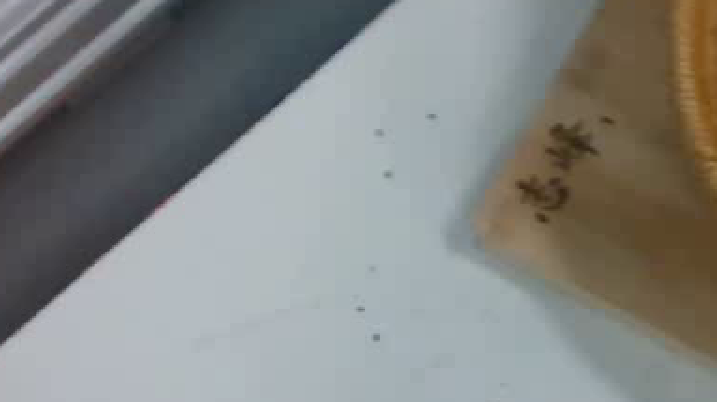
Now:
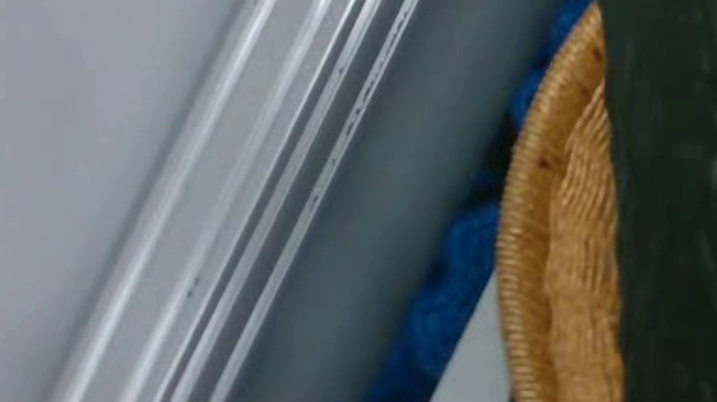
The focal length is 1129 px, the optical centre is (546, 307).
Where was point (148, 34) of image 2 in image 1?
out of view
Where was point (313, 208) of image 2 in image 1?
out of view
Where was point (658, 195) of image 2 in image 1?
out of view
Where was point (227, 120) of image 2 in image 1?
out of view
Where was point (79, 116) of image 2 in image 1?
out of view
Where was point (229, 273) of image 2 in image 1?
out of view
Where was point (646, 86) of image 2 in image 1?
out of view
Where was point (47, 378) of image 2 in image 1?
out of view
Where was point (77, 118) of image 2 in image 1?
out of view
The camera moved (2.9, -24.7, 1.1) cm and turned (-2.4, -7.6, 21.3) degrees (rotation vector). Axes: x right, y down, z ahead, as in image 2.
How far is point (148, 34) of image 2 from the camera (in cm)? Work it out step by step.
Match in image 1: out of view, so can't triangulate
Depth by eye ≈ 49.3 cm
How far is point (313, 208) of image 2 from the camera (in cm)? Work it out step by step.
Match in image 1: out of view, so can't triangulate
Depth by eye ≈ 50.1 cm
